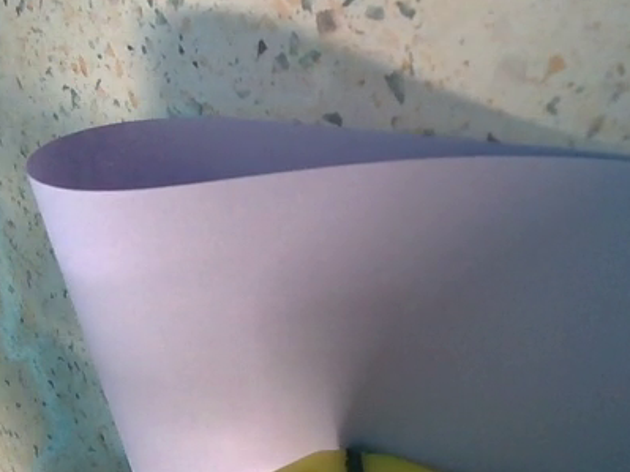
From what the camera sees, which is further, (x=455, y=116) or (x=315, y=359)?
(x=315, y=359)

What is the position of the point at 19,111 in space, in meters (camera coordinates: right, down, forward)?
(-0.062, -0.026, 0.135)

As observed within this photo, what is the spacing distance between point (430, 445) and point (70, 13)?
0.095 meters

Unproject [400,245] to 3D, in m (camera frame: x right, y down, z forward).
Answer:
(0.010, 0.001, 0.075)

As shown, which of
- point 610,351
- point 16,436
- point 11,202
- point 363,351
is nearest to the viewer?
point 610,351

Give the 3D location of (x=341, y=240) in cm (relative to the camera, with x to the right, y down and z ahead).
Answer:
(0.4, 0.1, 8.0)

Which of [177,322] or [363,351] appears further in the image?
[177,322]

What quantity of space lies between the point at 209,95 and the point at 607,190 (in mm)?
59

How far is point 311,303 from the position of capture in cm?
8.7

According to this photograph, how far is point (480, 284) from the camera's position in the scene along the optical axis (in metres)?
0.070

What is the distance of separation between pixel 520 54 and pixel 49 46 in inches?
3.69

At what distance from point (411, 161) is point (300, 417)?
0.046 m

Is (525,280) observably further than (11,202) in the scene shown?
No

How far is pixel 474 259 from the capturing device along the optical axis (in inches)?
2.74

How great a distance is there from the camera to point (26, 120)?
0.134 metres

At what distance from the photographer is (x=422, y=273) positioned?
2.93 inches

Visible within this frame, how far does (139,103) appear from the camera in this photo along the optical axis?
4.16 inches

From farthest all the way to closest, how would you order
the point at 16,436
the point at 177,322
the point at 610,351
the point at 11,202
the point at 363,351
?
the point at 16,436
the point at 11,202
the point at 177,322
the point at 363,351
the point at 610,351

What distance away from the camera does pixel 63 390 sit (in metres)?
0.159

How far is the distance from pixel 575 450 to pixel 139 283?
7.6 centimetres

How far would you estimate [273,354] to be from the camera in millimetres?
94

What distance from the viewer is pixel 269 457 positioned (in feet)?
0.335

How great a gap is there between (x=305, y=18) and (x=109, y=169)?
47mm
